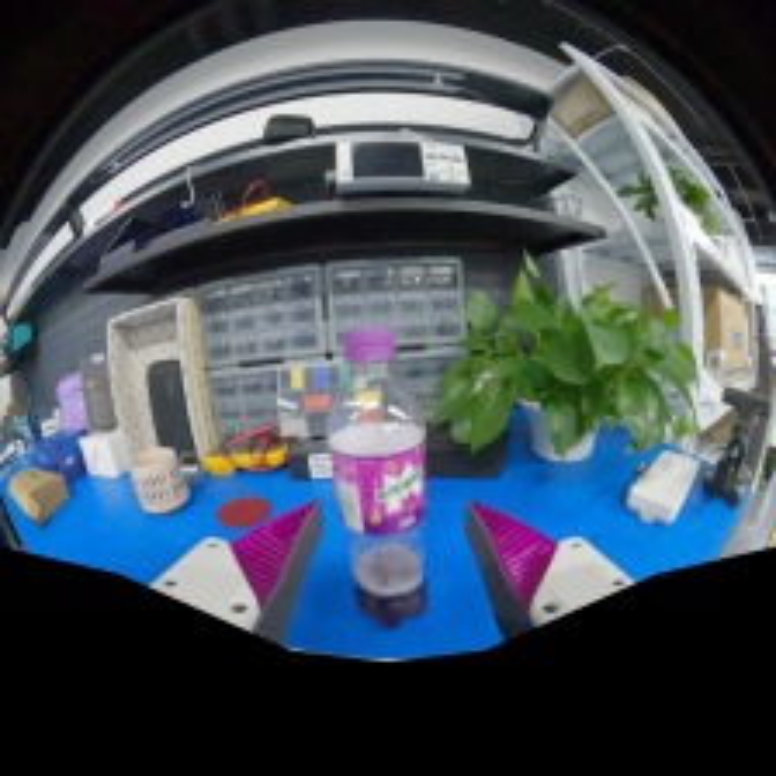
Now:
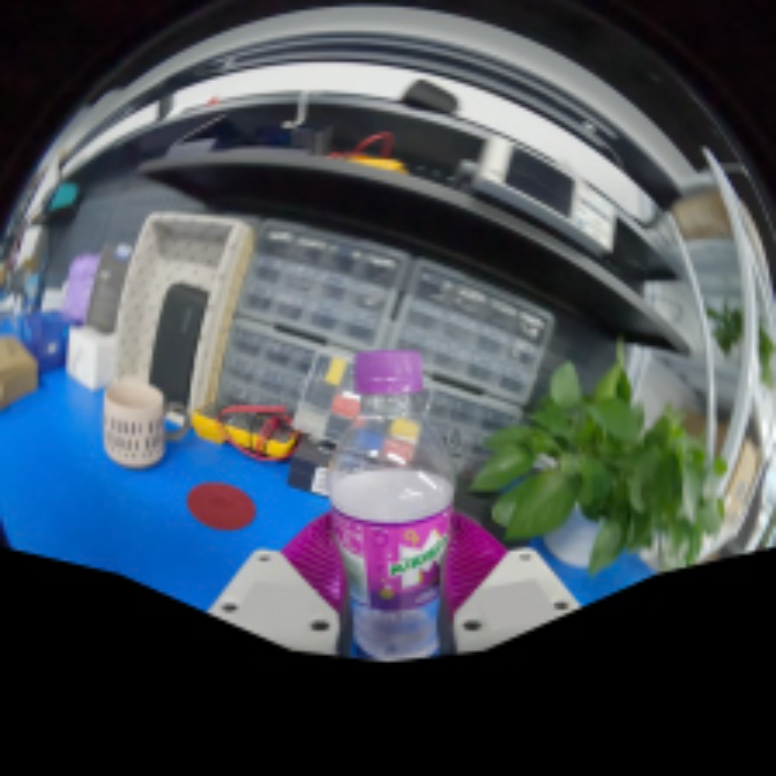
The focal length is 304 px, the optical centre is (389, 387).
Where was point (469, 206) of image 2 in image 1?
[340, 208]
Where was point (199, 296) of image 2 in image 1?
[172, 365]
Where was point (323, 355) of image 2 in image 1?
[284, 370]
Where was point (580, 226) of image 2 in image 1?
[434, 179]
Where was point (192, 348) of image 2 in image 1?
[182, 407]
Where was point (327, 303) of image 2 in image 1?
[271, 329]
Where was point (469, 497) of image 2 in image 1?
[437, 432]
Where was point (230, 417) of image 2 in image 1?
[232, 449]
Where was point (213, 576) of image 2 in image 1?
hidden
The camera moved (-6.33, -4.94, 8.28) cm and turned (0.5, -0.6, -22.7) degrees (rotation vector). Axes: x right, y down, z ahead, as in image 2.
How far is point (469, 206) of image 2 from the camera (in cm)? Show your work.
Match in image 1: (340, 208)
Lens distortion: too large to triangulate
Depth ≈ 32.6 cm
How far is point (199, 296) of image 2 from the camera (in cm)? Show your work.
Match in image 1: (172, 365)
Lens distortion: too large to triangulate
Depth ≈ 38.9 cm
